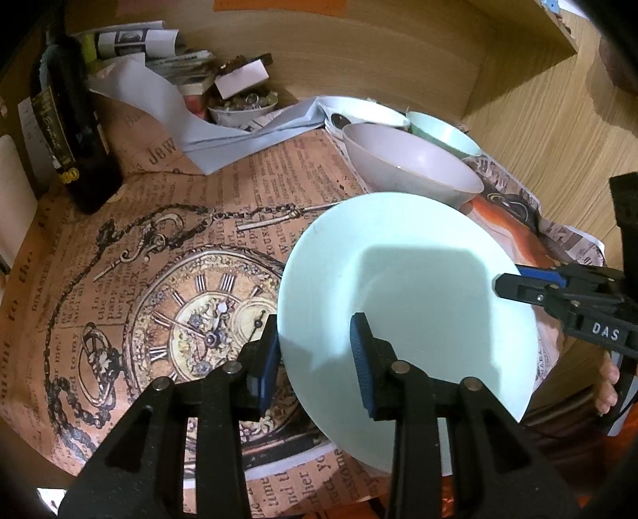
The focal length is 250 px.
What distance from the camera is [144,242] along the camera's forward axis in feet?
0.539

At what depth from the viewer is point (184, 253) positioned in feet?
0.542

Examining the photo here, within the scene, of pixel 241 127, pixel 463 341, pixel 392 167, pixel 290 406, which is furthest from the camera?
pixel 241 127

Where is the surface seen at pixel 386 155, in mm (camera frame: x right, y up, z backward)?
(83, 125, -276)

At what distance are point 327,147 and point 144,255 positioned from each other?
25.7cm

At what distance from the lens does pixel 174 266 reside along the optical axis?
157 millimetres

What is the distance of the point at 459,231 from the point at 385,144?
6.27 inches

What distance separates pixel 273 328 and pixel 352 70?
43.6 cm

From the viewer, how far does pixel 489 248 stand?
6.45 inches

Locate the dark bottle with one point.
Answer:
(76,132)

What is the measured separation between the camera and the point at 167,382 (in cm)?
6.2

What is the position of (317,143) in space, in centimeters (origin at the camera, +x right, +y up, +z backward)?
(-0.2, 15.3, -30.9)

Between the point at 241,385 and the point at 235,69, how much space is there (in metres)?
0.359

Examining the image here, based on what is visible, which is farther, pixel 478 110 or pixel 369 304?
pixel 478 110

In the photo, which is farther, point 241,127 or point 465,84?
point 465,84

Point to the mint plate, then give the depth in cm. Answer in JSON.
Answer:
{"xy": [407, 288], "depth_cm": 15.2}

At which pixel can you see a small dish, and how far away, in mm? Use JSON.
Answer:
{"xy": [239, 115], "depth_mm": 278}

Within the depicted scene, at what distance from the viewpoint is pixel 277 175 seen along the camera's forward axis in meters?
0.252

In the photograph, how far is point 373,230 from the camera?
6.42 inches

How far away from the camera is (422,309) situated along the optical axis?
0.478 ft
